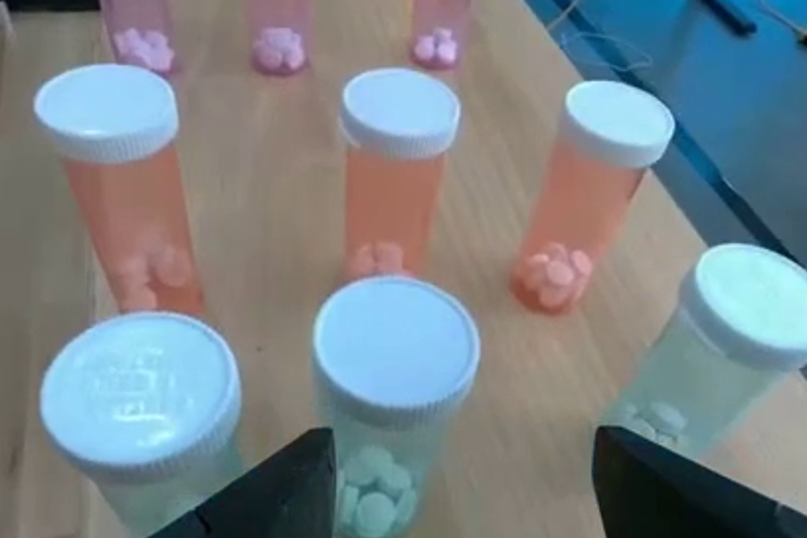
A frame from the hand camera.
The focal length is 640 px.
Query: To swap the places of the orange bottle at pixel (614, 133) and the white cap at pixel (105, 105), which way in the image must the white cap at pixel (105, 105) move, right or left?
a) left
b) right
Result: b)
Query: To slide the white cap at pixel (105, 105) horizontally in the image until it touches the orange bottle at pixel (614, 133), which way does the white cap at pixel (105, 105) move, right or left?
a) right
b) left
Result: a)
